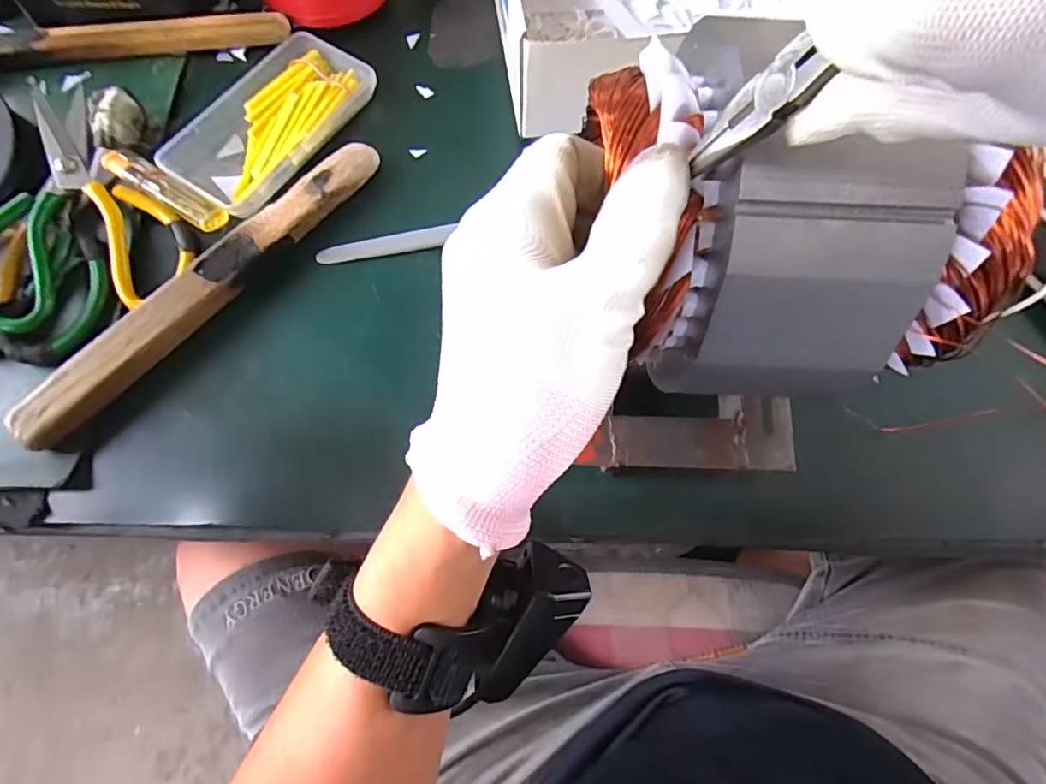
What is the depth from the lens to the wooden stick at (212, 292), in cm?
35.4
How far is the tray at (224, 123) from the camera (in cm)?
40.1
